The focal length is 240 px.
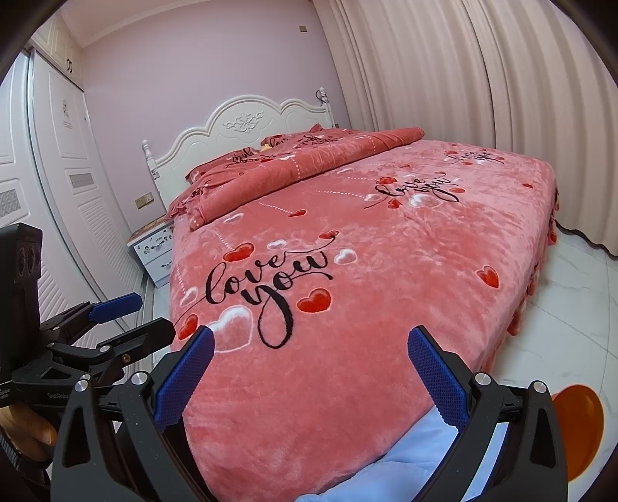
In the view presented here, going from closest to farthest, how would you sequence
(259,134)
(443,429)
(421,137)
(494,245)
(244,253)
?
1. (443,429)
2. (494,245)
3. (244,253)
4. (421,137)
5. (259,134)

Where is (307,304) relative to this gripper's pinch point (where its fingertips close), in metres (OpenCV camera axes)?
(-0.002, 0.030, 0.238)

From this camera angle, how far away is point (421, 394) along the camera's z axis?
224mm

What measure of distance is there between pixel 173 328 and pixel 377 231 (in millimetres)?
460

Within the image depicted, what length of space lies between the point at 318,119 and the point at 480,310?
8.112 ft

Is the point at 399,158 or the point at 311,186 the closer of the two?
the point at 311,186

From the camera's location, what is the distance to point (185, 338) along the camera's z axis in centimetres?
36.5

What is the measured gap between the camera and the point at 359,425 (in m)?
0.21

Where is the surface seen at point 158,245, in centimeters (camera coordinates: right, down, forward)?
(-113.8, -12.5, 156.6)

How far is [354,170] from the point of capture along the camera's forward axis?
1.05 metres

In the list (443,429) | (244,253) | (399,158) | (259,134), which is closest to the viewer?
(443,429)

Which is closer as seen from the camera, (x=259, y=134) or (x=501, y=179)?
(x=501, y=179)

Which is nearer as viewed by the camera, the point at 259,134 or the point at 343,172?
the point at 343,172

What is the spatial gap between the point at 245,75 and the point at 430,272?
2306 mm

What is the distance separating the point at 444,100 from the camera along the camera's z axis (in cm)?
130.8

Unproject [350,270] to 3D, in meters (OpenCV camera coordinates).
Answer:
(0.073, 0.015, 0.409)

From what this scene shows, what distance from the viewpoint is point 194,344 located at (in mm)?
92

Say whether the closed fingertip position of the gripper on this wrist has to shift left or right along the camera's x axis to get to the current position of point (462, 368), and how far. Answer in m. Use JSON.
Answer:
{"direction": "right", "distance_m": 0.059}

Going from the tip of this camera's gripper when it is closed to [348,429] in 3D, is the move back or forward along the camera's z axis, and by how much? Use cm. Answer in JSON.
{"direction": "forward", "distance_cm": 7.5}

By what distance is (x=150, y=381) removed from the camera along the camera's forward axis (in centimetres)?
6.4

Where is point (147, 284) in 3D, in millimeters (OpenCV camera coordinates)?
(-1295, 176, 1604)

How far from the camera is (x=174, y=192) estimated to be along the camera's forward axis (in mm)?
1795

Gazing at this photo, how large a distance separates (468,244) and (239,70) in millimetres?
2317

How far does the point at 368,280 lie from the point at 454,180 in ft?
1.94

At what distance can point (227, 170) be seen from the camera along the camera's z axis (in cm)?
127.9

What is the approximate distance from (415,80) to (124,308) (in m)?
2.24

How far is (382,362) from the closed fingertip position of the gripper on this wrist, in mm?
173
